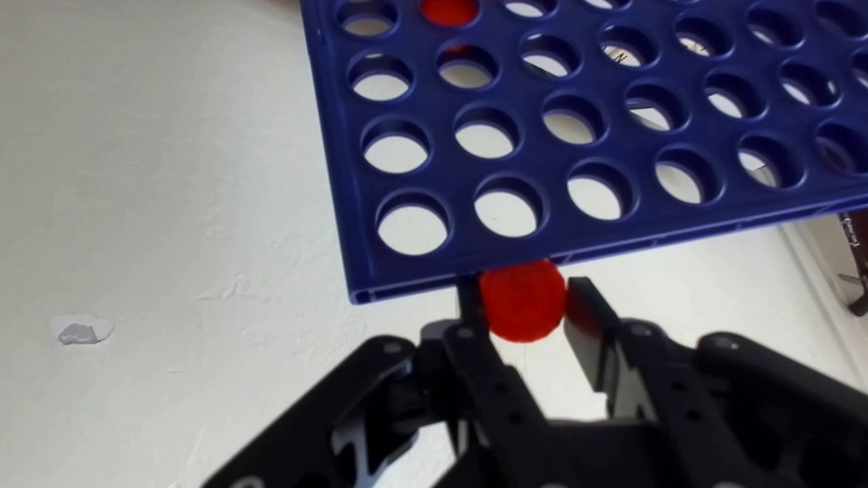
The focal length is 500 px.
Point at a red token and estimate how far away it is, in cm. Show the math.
Pixel: (522, 314)
Edges: (518, 265), (533, 342)
Size in the image = √((533 − 518)² + (342 − 265)²) = 78 px
True size ≈ 2.6 cm
Distance = focal length × true size ÷ size in the image = 500 × 2.6 ÷ 78 = 16.7 cm
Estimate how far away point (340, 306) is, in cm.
29.4
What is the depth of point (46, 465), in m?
0.185
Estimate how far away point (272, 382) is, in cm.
25.0
